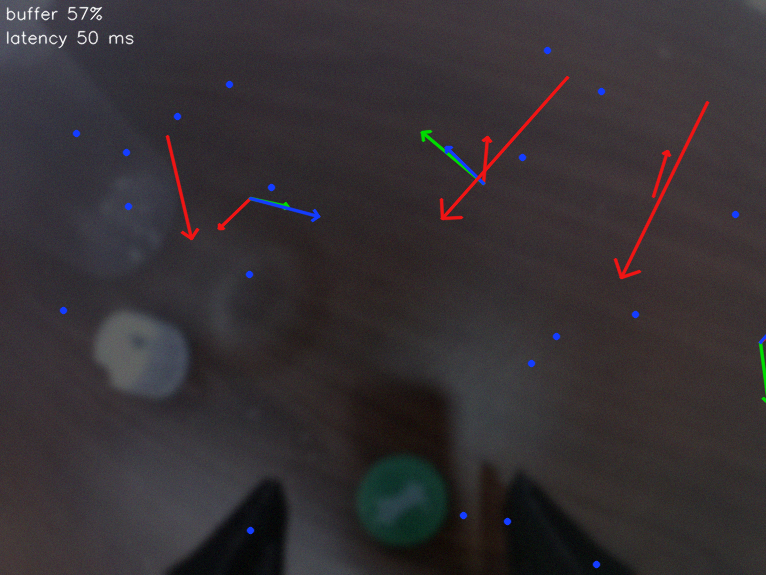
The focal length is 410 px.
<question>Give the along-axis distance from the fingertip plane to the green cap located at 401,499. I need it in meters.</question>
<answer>About 0.014 m</answer>
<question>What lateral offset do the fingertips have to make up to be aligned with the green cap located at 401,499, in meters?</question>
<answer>0.002 m right</answer>
